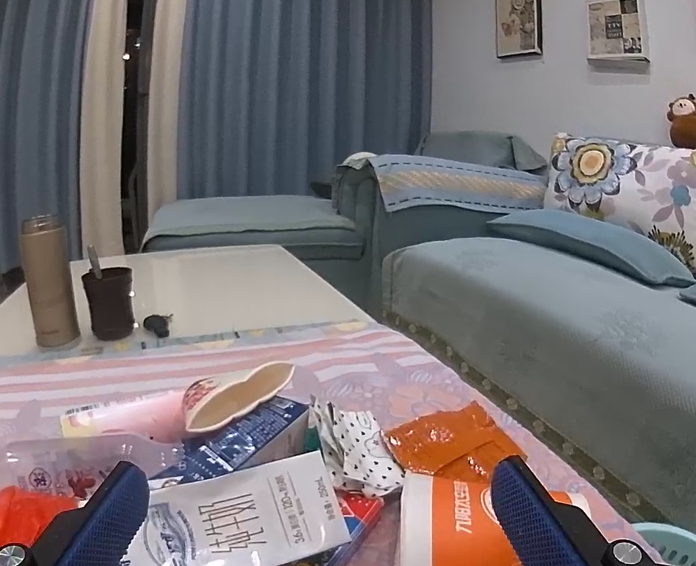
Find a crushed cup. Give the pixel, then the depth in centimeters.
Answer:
(238,396), 27.5 centimeters

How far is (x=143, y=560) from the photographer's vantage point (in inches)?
5.84

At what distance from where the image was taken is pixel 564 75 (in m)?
1.571

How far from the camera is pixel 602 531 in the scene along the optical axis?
9.30 inches

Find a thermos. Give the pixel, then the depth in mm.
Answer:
(47, 280), 473 mm

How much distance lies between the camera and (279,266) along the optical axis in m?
0.978

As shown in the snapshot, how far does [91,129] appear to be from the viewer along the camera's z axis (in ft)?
6.087

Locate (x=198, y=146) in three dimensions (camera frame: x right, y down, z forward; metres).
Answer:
(-0.782, -0.754, 2.137)

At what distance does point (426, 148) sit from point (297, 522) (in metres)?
2.433

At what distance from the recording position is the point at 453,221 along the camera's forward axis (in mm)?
1301

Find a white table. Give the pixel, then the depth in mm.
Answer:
(238, 284), 818 mm

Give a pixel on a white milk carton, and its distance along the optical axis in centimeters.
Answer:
[238, 529], 17.9 centimeters

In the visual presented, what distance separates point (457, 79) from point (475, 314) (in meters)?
1.888

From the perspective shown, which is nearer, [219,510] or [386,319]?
[219,510]

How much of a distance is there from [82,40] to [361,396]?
2.366m

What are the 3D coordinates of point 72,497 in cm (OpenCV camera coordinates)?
(-16.8, 12.6, 19.9)

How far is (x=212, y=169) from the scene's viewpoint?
2.194 meters

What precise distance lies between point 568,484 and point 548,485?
0.068 ft

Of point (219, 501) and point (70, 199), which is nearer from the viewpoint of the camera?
point (219, 501)

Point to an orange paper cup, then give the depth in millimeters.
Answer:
[462,539], 195 millimeters

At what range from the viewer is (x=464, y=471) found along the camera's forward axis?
294mm

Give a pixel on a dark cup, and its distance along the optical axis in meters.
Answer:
(108, 303), 0.530 meters

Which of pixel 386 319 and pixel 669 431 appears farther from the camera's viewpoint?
pixel 386 319
